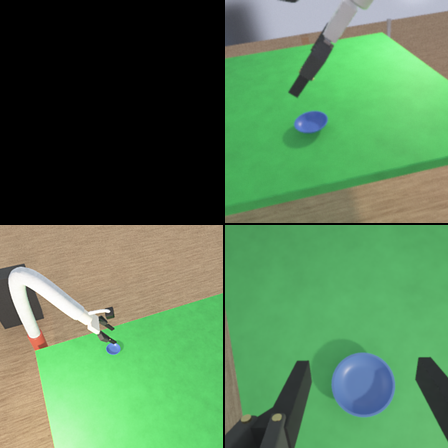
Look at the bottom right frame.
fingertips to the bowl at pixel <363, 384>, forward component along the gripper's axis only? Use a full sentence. In the pointing direction, the distance still to close between the jaws and the bowl at pixel <363, 384> is 9.2 cm.
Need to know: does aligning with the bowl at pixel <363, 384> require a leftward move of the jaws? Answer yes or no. No
